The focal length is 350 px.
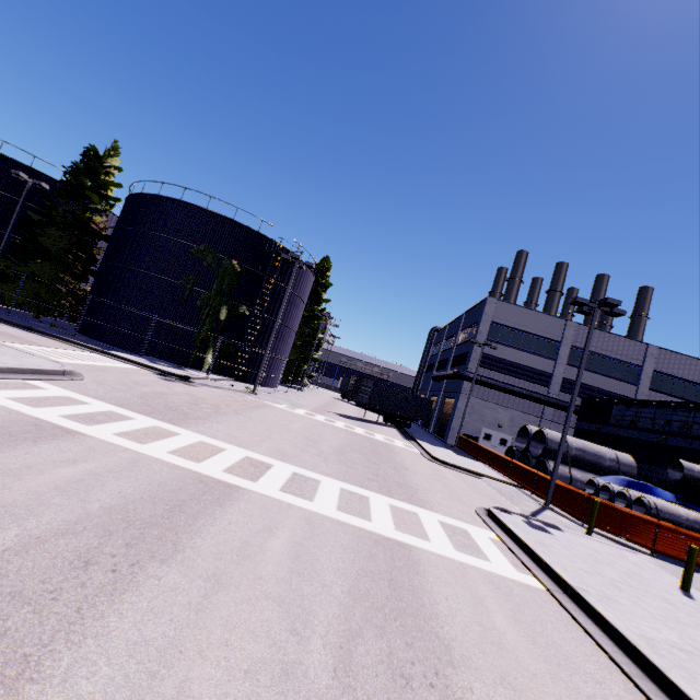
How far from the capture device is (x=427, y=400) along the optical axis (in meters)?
37.7

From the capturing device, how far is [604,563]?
952cm

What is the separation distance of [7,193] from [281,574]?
135 feet

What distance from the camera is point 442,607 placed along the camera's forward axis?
5379 mm

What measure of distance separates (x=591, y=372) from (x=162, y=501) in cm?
3876

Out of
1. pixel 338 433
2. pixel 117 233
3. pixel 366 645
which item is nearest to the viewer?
pixel 366 645

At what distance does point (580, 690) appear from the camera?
447 cm

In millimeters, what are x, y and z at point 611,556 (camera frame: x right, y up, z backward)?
(7929, -6240, -10594)

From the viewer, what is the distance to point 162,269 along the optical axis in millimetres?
26625

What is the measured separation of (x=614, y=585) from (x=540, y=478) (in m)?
10.9

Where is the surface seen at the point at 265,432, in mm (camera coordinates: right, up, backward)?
(-3332, -3246, -13758)

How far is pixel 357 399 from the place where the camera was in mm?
30766

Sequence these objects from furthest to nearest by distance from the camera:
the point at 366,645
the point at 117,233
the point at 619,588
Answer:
the point at 117,233 → the point at 619,588 → the point at 366,645

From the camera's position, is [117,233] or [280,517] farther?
[117,233]

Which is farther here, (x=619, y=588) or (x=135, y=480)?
(x=619, y=588)

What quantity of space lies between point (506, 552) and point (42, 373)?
1487cm

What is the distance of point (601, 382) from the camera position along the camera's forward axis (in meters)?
34.0

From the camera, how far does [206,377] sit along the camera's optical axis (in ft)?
77.6

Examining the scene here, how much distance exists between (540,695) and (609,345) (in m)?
38.3

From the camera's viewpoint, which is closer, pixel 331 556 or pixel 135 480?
pixel 331 556

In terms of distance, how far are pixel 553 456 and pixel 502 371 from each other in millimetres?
13722

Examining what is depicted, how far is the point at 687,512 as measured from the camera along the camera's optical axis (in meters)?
15.3

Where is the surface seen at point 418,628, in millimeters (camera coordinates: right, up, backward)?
(916, -3731, -4691)
